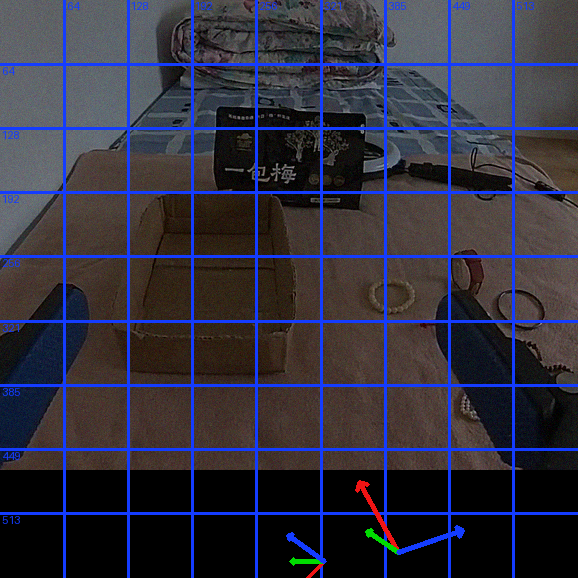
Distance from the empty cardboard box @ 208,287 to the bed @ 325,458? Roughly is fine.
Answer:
10 inches
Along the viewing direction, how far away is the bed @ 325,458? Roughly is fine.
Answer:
13 inches
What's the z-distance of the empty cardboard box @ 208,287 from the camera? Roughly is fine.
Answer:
20 inches
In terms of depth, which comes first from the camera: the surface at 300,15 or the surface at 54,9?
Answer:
the surface at 54,9
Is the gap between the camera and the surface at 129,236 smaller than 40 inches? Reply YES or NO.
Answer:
YES
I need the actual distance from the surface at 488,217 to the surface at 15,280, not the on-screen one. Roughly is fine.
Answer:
28 inches
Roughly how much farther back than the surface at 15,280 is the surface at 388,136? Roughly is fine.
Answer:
21 inches
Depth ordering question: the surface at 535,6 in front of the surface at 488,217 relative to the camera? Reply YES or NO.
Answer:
NO
